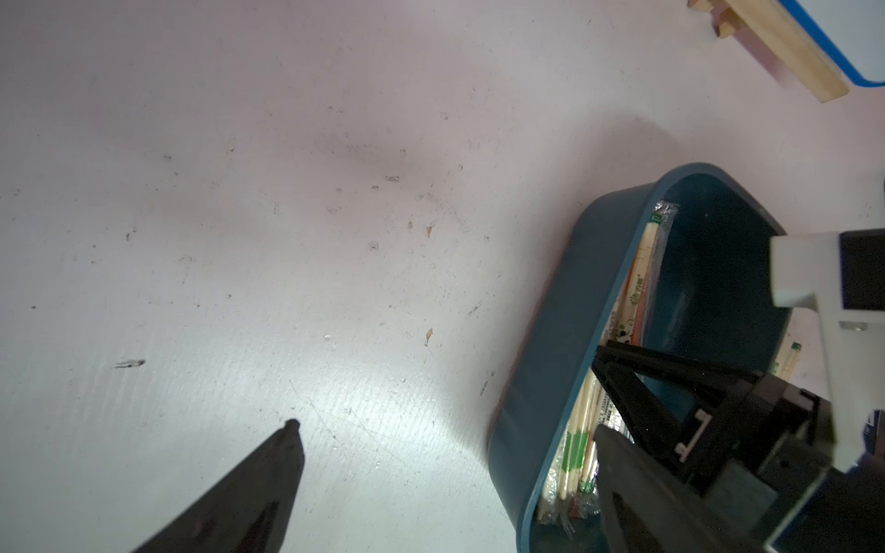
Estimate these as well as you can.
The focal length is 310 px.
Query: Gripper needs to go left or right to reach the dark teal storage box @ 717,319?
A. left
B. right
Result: B
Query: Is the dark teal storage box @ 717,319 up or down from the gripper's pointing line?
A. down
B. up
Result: A
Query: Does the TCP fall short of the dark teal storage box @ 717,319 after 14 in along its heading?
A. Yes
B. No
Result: B
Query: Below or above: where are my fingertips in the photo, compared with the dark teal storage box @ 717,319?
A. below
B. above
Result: A
